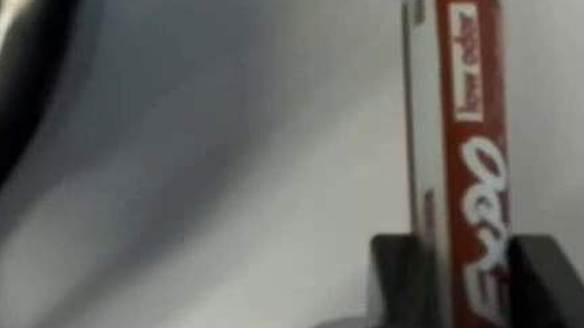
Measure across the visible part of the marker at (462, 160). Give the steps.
Physical size: about 1.7 cm
Endpoints: (408, 163), (509, 159)
Apparent size = sqrt((509 - 408)^2 + (163 - 159)^2) = 101 px
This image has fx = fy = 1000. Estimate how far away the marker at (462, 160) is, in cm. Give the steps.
Depth = focal length * physical size / apparent size = 1000 * 1.7 / 101 = 16.8 cm
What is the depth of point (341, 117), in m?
0.19
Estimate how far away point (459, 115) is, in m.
0.17
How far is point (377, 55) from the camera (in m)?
0.19
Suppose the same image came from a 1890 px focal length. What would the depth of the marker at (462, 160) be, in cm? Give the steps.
Depth = focal length * physical size / apparent size = 1890 * 1.7 / 101 = 31.8 cm
